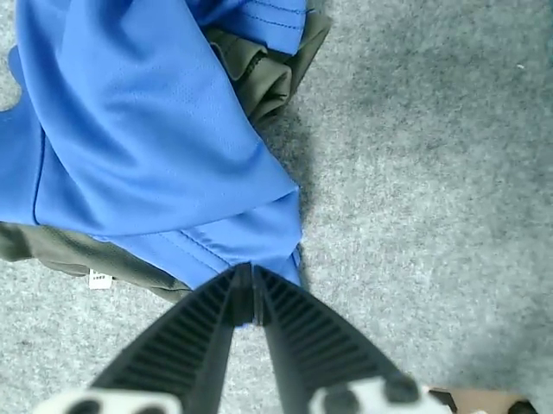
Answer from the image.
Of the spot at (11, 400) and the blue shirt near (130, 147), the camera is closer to the blue shirt near (130, 147).
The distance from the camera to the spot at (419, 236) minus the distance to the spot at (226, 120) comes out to 6 centimetres.
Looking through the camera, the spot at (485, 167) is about 22 centimetres away.
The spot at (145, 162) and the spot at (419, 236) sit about 16 centimetres from each other.
